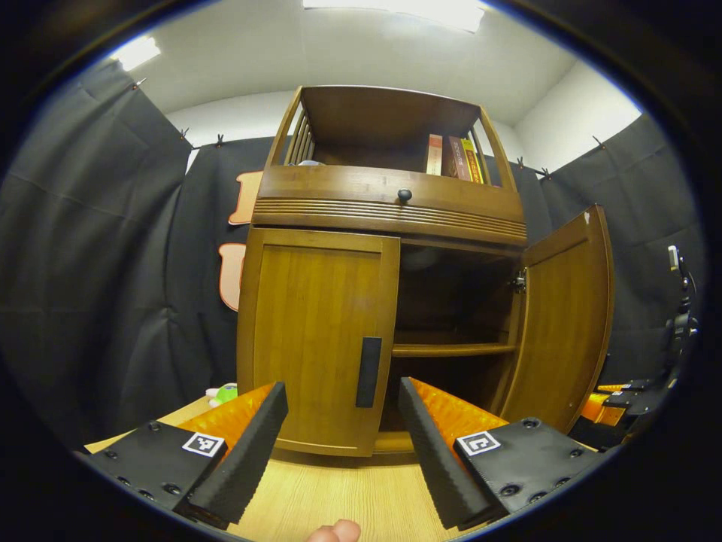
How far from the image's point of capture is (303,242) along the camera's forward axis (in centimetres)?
41.6

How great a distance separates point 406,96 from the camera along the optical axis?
22.56 inches

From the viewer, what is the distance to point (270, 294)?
40.2 cm

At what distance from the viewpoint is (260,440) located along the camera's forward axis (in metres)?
0.081

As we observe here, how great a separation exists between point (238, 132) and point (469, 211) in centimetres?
149.1

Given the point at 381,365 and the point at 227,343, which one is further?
the point at 227,343

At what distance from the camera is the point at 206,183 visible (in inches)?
37.50

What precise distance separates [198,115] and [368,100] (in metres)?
1.938

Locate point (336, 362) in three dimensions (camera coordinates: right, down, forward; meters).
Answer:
(-0.041, 0.183, 0.394)

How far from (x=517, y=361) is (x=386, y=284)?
1.088 feet

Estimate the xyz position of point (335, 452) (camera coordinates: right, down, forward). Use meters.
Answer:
(-0.044, 0.436, 0.371)

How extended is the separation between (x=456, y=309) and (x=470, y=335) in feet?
0.453

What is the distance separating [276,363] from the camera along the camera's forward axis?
0.389 meters

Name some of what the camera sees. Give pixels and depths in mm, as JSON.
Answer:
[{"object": "wooden shoe cabinet", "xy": [387, 204], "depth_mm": 435}, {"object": "small green toy", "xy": [225, 393], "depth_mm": 573}, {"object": "shelf", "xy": [451, 349], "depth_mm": 421}, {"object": "dark vertical handle", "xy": [368, 371], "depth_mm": 374}]

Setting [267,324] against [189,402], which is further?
[189,402]

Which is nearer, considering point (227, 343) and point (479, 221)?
point (479, 221)

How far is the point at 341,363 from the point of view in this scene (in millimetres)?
394

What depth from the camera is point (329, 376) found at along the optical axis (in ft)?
1.282
